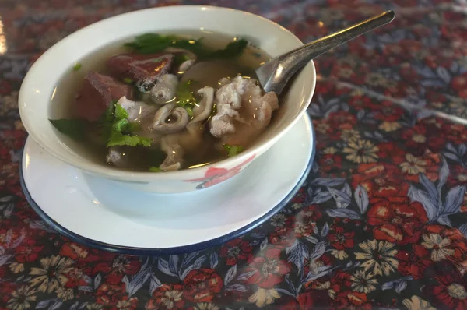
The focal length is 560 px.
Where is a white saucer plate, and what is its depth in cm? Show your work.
Pixel: (167, 211)
Endpoints: (36, 211), (300, 185)
Span in pixels = √((300 - 36)² + (211 - 185)²) = 265 px
Real span ≈ 13.9 cm
Depth = focal length × real span / span in pixels = 560 × 13.9 / 265 = 29.4 cm
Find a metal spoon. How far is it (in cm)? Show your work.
Pixel: (310, 51)
Endpoints: (260, 81), (392, 11)
Span in pixels = √((392 - 260)² + (81 - 11)²) = 149 px
Real span ≈ 8.4 cm
Depth = focal length × real span / span in pixels = 560 × 8.4 / 149 = 31.6 cm
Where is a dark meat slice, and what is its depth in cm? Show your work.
Pixel: (140, 65)
Endpoints: (107, 67), (171, 64)
Span in pixels = √((171 - 107)² + (67 - 64)²) = 64 px
Real span ≈ 4.1 cm
Depth = focal length × real span / span in pixels = 560 × 4.1 / 64 = 35.9 cm
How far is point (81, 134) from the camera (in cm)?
32.0
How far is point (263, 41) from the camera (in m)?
0.35
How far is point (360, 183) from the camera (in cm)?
32.1
